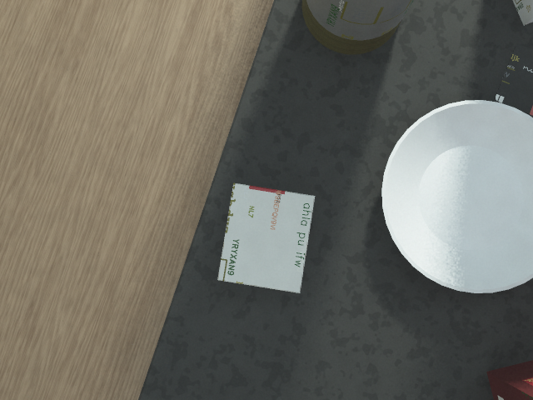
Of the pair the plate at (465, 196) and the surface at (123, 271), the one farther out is the surface at (123, 271).
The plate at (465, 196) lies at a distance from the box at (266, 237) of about 0.174 meters.
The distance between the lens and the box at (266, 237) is 0.534 meters.
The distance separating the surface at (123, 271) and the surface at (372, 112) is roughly 0.924 meters.
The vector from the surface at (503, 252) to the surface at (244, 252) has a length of 0.217 meters.
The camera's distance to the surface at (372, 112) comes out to 0.572 meters.
